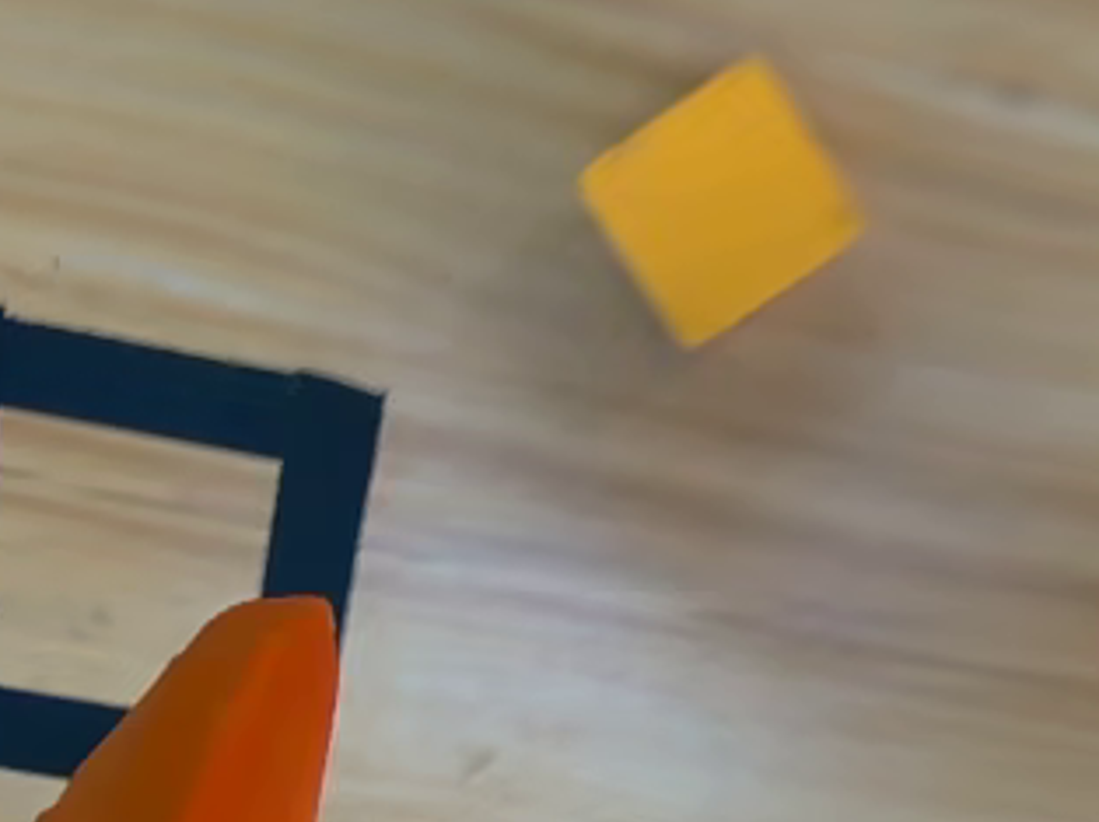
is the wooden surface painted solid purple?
no, it's a light tan surface with streaky wood grain.
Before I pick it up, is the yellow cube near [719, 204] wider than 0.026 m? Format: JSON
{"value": true}
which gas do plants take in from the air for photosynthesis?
carbon dioxide
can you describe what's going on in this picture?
it's a close view looking down at a light wooden surface with a yellow block sitting on it. on the left there's a dark blue outline that looks like tape, partly cut off by the edge of the photo. an orange gripper finger pokes in from the bottom left.
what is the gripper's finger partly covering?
part of the dark outline
